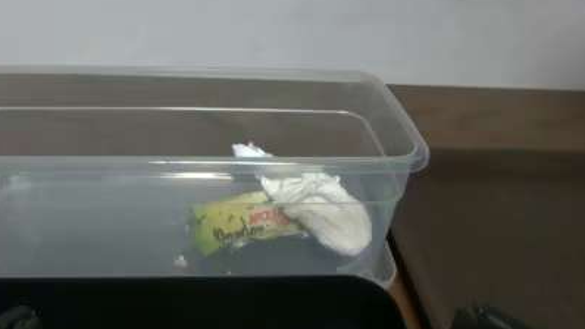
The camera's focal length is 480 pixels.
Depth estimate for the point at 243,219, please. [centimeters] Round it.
Approx. 28 cm
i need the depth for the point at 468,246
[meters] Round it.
Approx. 0.37 m
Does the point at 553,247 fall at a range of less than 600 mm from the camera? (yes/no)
Yes
